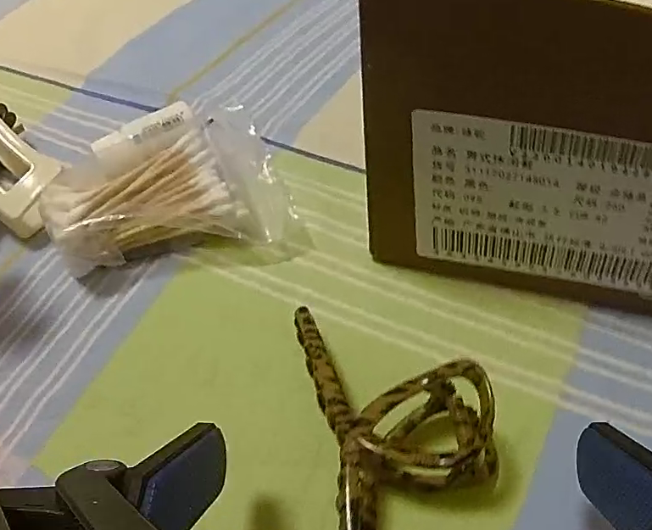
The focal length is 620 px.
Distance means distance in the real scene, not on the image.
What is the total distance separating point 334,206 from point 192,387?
9.4 cm

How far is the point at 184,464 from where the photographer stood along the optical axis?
0.11 meters

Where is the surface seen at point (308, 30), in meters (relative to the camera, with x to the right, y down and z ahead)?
(-0.012, -0.133, 0.347)

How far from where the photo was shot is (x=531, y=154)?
173mm

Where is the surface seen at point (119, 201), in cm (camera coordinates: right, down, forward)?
(-7.9, -2.4, 23.4)

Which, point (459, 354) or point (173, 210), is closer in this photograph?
point (459, 354)

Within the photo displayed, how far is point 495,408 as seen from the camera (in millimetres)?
192

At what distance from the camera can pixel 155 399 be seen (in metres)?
0.20

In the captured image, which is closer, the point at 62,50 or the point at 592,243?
the point at 592,243

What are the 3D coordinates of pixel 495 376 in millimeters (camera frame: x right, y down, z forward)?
(55, 36, 199)

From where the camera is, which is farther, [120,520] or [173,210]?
[173,210]

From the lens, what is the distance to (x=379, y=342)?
211 mm

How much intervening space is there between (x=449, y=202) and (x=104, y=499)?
0.15 metres

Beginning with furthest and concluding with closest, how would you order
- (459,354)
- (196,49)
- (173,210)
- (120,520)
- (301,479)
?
(196,49) → (173,210) → (459,354) → (301,479) → (120,520)

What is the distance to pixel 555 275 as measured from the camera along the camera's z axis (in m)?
0.21

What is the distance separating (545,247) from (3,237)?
22.3 centimetres

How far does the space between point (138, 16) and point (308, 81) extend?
0.484 feet

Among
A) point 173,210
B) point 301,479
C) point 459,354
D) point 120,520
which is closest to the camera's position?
point 120,520

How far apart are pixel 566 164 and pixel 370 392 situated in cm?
9.3

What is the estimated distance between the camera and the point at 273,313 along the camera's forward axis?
0.22 m

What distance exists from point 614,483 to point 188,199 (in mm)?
180

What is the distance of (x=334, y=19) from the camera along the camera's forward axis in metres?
0.35

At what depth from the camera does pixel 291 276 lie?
0.764 ft
